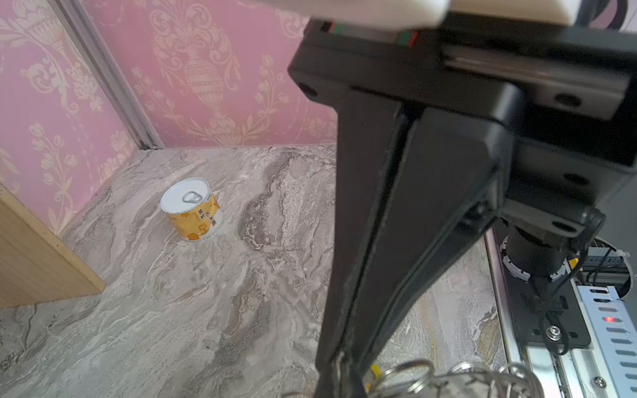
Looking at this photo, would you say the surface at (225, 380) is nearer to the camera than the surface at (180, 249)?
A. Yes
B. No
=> A. Yes
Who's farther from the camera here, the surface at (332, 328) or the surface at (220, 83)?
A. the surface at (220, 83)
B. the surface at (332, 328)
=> A. the surface at (220, 83)
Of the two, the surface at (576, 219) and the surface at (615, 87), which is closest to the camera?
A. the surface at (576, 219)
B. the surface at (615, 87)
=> B. the surface at (615, 87)
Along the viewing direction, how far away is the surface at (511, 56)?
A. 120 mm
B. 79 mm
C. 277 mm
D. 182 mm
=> B. 79 mm
